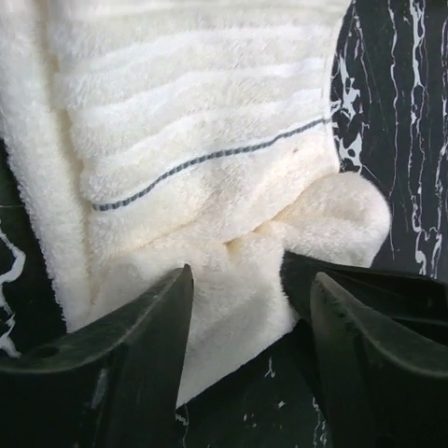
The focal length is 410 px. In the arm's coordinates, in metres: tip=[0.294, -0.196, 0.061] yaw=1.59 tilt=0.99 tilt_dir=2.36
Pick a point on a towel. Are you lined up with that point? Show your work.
Towel: pixel (188, 79)
Going straight down, the gripper lands at: (206, 263)
Offset right in the image ≈ 0.002 m
Offset up in the image ≈ 0.072 m
Image right, in the arm's axes = (cos(yaw), sin(yaw)) = (cos(1.59), sin(1.59)) = (-0.019, 1.000)
Image up, in the arm's axes = (-sin(yaw), cos(yaw)) = (-1.000, -0.019)
Move = offset right × image right + offset up × image up = 0.002 × (-0.019, 1.000) + 0.072 × (-1.000, -0.019) = (-0.072, 0.001) m
Goal = tip + move = (0.294, -0.196) + (-0.072, 0.001) = (0.222, -0.195) m
Length of the move = √((-0.072)² + 0.001²) = 0.072 m
Lined up (within 0.02 m)? 0.072 ≥ 0.02, so no
